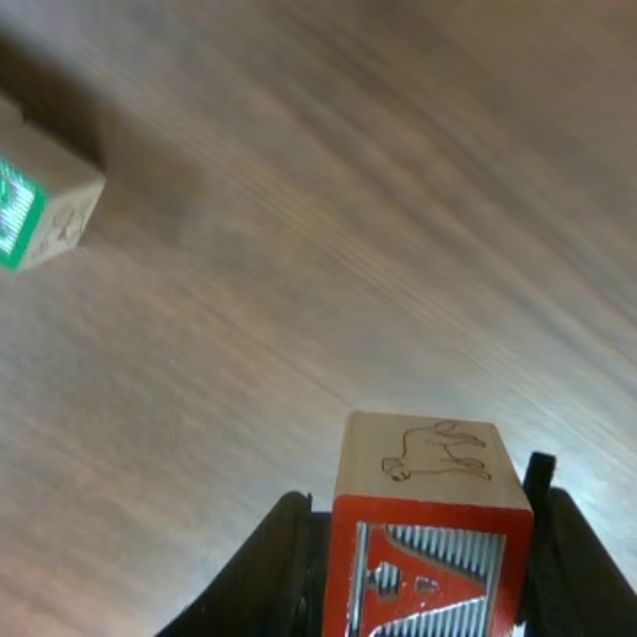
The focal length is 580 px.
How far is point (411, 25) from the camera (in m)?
0.16
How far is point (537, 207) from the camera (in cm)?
17.5
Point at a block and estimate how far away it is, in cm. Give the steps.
Location: (434, 519)
Edges: (331, 523), (529, 539)
Size in pixels = sqrt((529 - 331)**2 + (539 - 523)**2) = 199 px
Real size ~ 2.6 cm
Distance from the camera = focal length * real size / size in pixels = 580 * 2.6 / 199 = 7.6 cm
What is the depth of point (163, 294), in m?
0.20
